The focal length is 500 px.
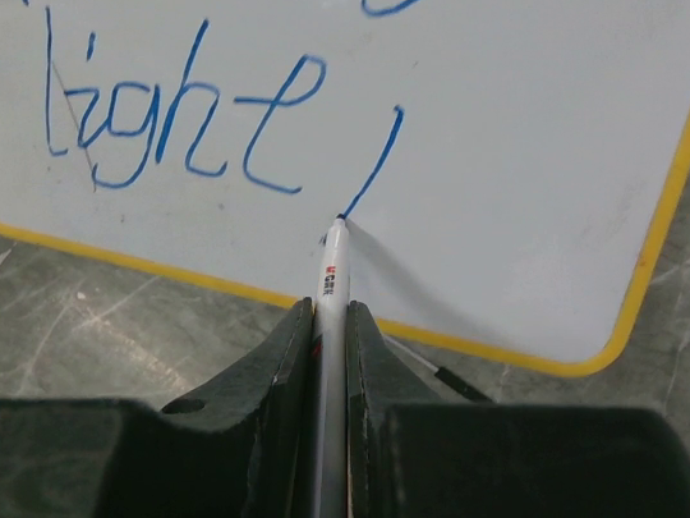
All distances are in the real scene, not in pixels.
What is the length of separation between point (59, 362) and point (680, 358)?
53.4cm

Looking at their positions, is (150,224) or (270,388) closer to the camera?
(270,388)

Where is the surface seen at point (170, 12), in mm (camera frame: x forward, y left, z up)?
(192, 68, 96)

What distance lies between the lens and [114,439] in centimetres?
3.6

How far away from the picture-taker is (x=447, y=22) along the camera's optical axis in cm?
16.8

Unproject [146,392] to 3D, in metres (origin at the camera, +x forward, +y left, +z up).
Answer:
(0.433, 0.171, -0.114)

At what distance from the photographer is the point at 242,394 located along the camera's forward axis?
0.083 m

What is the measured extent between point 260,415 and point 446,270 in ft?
0.427

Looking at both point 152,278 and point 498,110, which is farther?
point 152,278

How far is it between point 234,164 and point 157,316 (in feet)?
0.936

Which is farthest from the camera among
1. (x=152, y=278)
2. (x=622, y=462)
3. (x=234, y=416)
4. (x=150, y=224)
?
(x=152, y=278)

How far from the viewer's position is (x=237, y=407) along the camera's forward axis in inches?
3.01

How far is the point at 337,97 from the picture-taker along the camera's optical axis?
184 millimetres

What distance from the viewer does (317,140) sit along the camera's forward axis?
190 millimetres

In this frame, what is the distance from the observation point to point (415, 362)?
425mm

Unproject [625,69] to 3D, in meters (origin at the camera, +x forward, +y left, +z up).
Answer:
(0.160, -0.091, 0.061)

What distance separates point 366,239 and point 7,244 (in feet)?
1.374

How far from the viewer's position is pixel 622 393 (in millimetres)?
414

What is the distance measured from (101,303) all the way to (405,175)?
36.3cm

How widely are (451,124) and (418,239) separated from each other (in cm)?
4.4

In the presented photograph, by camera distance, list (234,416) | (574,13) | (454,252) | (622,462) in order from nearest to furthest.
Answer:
(622,462) < (234,416) < (574,13) < (454,252)

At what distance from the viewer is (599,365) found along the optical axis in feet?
0.619

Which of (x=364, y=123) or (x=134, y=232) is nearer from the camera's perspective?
(x=364, y=123)
